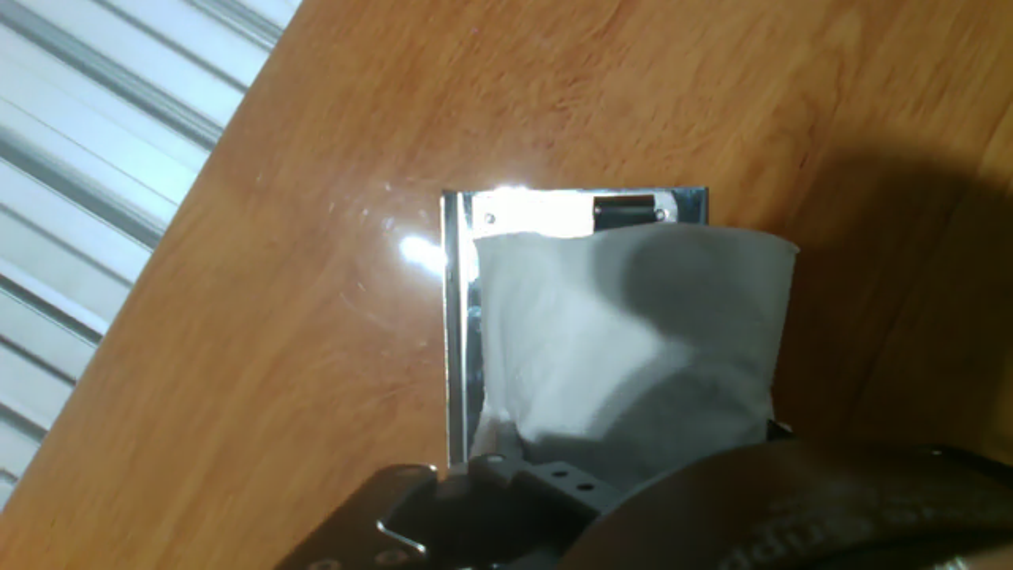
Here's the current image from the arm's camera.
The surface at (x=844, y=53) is 0.0 in above the table.
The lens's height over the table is 11.1 in.
